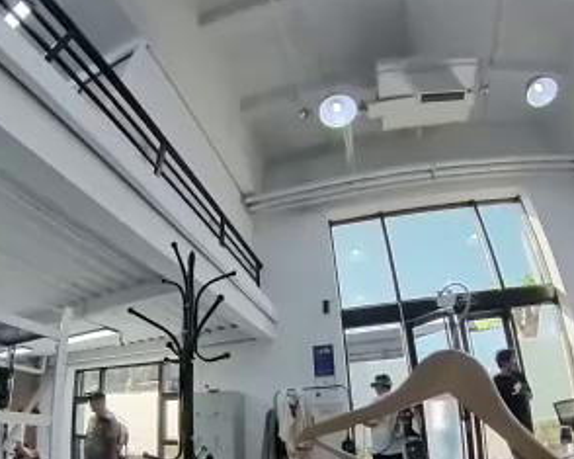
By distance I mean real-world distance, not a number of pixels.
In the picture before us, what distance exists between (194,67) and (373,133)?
2.979 metres

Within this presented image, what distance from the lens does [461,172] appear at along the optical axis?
4.588m

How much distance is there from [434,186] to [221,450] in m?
5.145

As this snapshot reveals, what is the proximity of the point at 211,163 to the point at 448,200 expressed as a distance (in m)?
3.769

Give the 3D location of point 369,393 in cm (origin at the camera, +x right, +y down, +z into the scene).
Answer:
(119.1, 218.3, 352.8)

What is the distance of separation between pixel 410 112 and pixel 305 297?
3122 mm

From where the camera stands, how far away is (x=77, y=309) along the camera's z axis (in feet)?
9.922

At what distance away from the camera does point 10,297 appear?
106.36 inches

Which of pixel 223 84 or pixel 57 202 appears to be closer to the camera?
pixel 57 202

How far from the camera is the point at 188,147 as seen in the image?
369.9cm

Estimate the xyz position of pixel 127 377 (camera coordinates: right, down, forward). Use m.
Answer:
(-2.864, 2.458, 4.311)

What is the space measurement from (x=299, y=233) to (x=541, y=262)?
3986 mm

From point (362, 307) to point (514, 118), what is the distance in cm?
440.8

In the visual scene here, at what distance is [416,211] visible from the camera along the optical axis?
495.1cm

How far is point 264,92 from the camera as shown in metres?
4.630

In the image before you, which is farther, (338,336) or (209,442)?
(338,336)

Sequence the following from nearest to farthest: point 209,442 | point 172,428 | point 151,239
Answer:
point 151,239
point 209,442
point 172,428

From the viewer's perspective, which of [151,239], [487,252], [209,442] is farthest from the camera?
[487,252]

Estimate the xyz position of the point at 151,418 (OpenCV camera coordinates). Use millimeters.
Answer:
(-2275, 2964, 3821)

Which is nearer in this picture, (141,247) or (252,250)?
(141,247)

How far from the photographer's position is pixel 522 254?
13.750 ft

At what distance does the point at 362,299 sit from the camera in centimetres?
429.6

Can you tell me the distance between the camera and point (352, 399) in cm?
352.3
